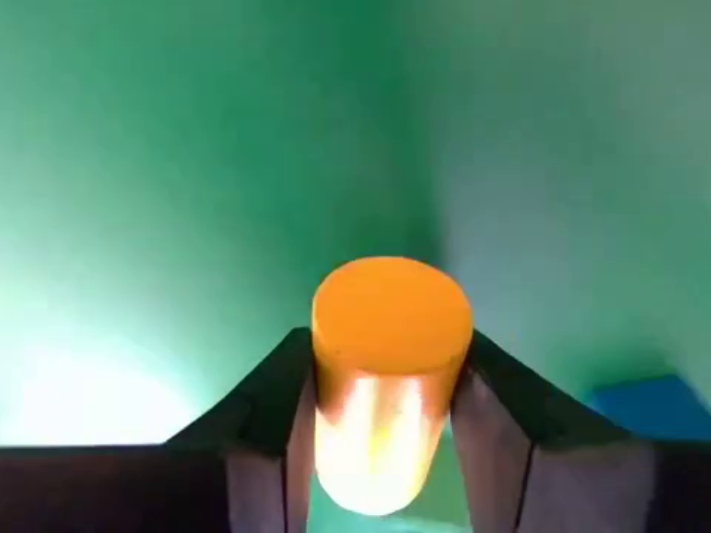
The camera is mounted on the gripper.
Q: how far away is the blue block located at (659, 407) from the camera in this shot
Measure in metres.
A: 0.147m
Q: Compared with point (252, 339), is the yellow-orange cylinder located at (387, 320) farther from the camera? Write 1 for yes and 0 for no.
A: 0
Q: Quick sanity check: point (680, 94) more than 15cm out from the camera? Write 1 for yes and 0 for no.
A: 0
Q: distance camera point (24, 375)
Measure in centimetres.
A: 12.8cm
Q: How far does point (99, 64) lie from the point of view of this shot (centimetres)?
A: 8.2cm
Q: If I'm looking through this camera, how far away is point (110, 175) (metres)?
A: 0.095m
